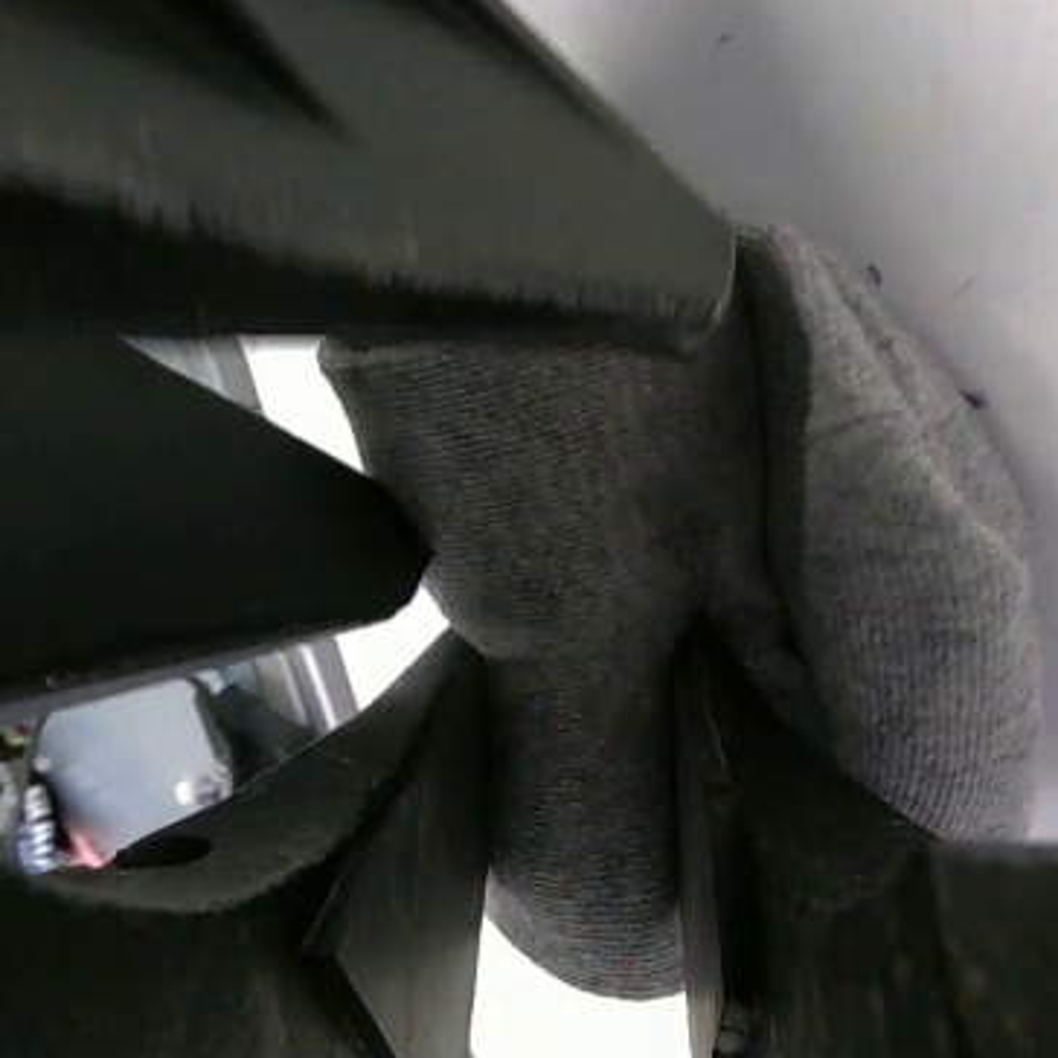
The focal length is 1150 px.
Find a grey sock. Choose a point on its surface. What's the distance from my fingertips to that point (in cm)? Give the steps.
Where the fingertips would meet: at (587, 639), depth ≈ 14.9 cm
Grey sock: at (794, 486), depth ≈ 11.6 cm
Forward = object depth - fingertip depth = 11.6 - 14.9 = -3.3 cm
Right of the fingertips ≈ 2.2 cm
Down from the fingertips ≈ -1.9 cm
Distance = √(forward² + right² + down²) = √((-3.3)² + 2.2² + (-1.9)²) = 4.4 cm
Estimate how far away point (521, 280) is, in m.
0.07
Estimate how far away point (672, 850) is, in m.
0.14
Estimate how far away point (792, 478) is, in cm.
11.7
